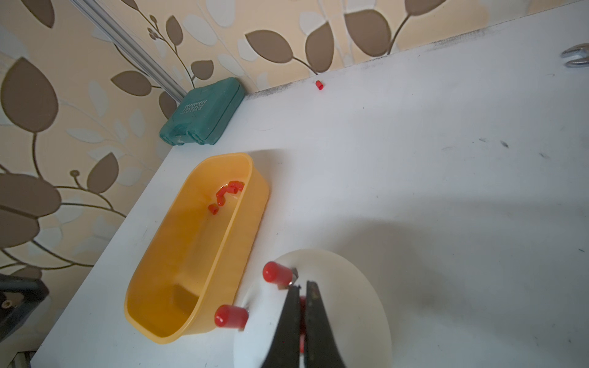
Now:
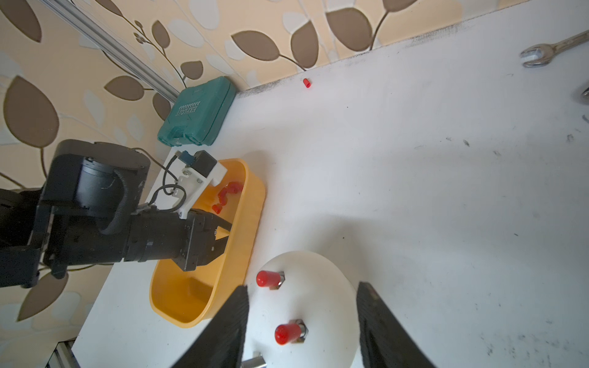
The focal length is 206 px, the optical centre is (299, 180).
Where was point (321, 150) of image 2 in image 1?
[333, 150]
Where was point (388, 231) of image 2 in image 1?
[414, 241]
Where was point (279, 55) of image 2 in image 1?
[292, 58]
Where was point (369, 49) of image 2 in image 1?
[387, 53]
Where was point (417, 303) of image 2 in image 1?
[454, 332]
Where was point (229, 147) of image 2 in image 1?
[233, 146]
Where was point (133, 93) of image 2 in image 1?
[140, 88]
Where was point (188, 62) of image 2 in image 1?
[199, 61]
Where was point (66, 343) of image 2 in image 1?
[26, 354]
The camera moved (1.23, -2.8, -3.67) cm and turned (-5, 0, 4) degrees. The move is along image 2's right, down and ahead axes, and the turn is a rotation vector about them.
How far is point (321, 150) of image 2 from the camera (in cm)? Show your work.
In image 1: (333, 150)
Lens distortion: small
Without the rotation = (333, 150) rotated by (5, 0, -4) degrees = (331, 129)
Disparity in y = 129 - 150 = -21 px
Pixels from centre = 129 - 180 = -51 px
Depth = (focal length · move down - pixels from centre · move ahead) / disparity = (206 · (-2.8) - (-51) · (-3.67)) / (-21) = (-576.8 - 187.17) / (-21) = -763.97 / (-21) = 36.4 cm
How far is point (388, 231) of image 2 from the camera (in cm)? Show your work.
In image 1: (414, 241)
Lens distortion: small
Without the rotation = (414, 241) rotated by (5, 0, -4) degrees = (415, 214)
Disparity in x = 415 - 388 = 27 px
Pixels from centre = 415 - 299 = 116 px
Depth = (focal length · move right - pixels from centre · move ahead) / disparity = (206 · 1.23 - 116 · (-3.67)) / 27 = (253.38 - (-425.72)) / 27 = 679.1 / 27 = 25.2 cm
